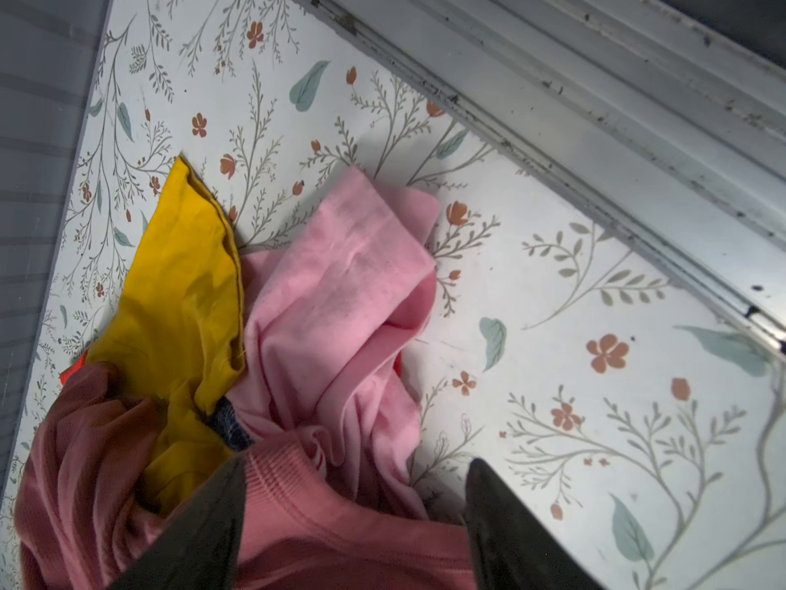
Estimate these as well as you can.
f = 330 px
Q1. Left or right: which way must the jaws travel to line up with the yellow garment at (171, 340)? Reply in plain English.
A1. Relative to my fingers, the yellow garment at (171, 340) is on my left.

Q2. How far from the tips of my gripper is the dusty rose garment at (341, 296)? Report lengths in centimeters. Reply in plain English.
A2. The distance separating the dusty rose garment at (341, 296) from the fingertips is 9.1 centimeters.

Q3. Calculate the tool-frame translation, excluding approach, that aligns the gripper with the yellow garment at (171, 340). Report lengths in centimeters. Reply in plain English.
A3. To center the yellow garment at (171, 340) on the tool axis, the gripper moves 15.4 centimeters to the left and 8.0 centimeters down.

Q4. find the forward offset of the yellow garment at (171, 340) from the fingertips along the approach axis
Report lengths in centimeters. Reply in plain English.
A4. Along where the gripper points, the separation between its tips and the yellow garment at (171, 340) is 17.5 centimeters.

